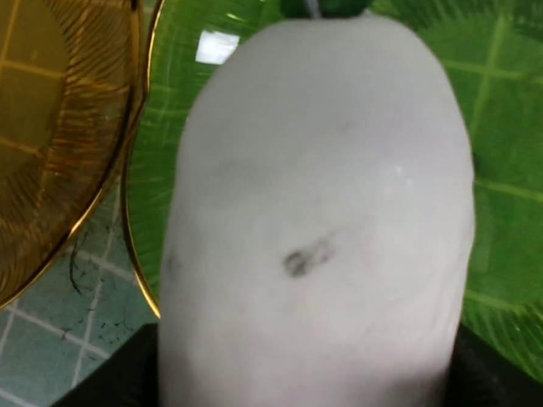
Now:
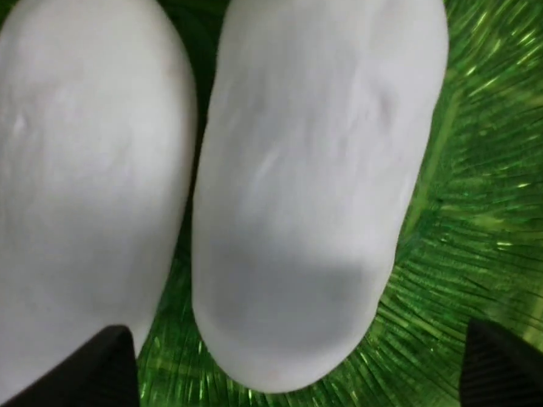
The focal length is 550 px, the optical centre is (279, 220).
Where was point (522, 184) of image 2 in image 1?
out of view
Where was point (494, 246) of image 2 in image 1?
out of view
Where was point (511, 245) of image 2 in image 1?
out of view
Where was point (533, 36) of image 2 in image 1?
out of view
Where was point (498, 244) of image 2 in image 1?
out of view
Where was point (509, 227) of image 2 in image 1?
out of view
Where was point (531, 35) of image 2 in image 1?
out of view
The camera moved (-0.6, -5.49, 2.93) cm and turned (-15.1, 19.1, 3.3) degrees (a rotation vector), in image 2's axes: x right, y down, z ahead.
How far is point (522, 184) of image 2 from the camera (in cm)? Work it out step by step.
Match in image 1: out of view, so can't triangulate
Estimated depth ≈ 17.3 cm
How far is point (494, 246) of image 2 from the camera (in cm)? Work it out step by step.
Match in image 1: out of view, so can't triangulate
Estimated depth ≈ 17.8 cm
